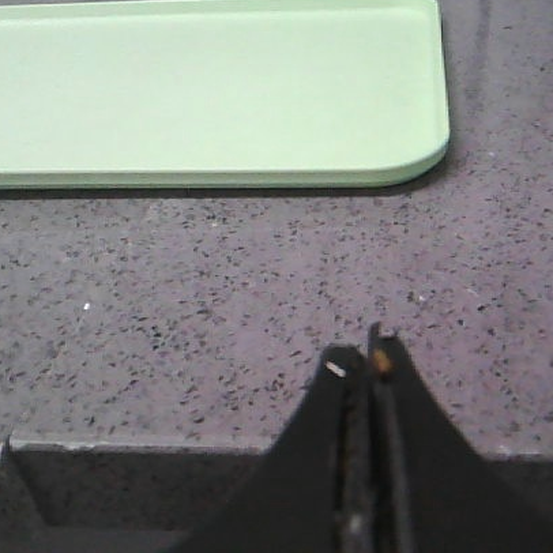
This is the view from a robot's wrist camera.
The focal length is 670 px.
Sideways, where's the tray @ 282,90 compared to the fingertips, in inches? About 1.8in left.
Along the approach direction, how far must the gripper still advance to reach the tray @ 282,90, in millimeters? Still 282mm.
